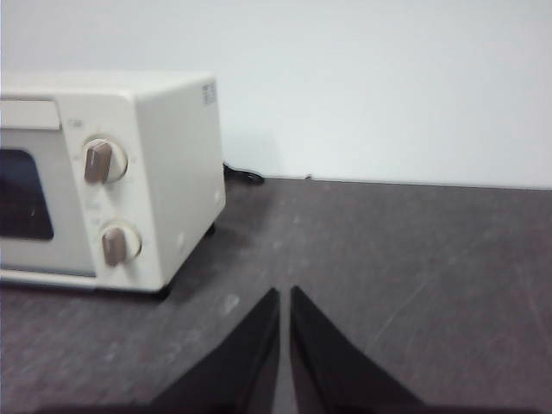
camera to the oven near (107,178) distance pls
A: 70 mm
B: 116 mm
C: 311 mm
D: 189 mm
C
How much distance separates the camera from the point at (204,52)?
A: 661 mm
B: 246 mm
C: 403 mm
A
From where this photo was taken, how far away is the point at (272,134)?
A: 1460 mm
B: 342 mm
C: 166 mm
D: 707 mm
D
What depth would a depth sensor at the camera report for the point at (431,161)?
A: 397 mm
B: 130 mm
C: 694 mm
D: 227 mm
C
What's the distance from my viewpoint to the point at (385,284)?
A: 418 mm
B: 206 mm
A
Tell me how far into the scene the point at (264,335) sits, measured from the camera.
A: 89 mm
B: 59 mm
A
